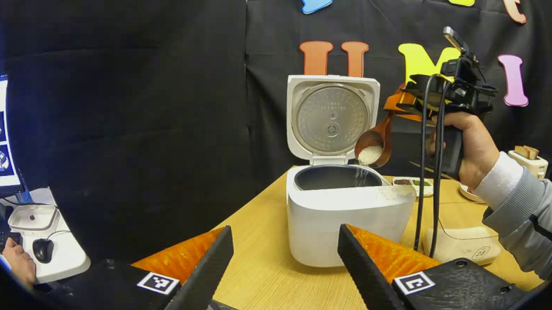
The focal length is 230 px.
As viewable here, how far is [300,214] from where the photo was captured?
0.339 meters

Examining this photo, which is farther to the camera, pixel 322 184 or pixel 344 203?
pixel 322 184

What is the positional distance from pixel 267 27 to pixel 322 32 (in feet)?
0.910

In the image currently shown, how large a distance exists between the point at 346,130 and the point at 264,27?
2.609ft

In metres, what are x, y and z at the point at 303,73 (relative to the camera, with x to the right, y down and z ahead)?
(0.121, -0.424, 0.967)

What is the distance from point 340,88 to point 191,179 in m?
0.718

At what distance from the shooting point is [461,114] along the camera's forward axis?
0.736 ft

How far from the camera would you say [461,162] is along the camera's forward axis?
228 mm

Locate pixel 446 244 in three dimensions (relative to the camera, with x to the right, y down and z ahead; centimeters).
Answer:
(37.2, 24.6, 35.9)

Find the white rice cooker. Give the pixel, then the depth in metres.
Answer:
[348, 217], 0.324 metres

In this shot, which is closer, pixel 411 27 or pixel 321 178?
pixel 321 178

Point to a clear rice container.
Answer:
(464, 240)

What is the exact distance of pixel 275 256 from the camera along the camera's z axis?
0.442m

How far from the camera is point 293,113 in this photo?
52.8cm

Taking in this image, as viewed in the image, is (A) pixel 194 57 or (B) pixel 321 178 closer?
(B) pixel 321 178

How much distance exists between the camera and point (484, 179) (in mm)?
194

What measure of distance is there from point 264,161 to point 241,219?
1.833 feet

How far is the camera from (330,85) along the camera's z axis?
0.481 metres

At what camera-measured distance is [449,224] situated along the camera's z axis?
45.7cm

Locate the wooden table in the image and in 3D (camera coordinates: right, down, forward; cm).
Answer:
(281, 291), at (0.2, 28.3, 33.6)
